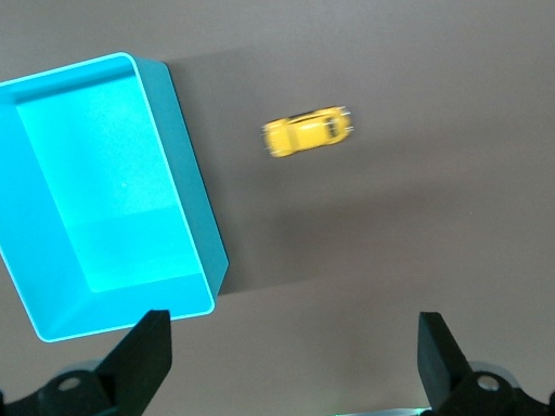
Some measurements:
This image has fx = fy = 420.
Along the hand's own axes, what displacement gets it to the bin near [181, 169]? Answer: Left by 6.4 in; up by 0.9 in; forward by 13.8 in.
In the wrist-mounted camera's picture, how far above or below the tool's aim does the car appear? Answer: Up by 2.7 in.
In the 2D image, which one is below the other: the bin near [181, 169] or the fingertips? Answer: The fingertips.
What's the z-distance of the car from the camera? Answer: Approximately 20.7 in.
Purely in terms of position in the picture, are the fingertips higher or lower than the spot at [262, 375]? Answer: Higher.
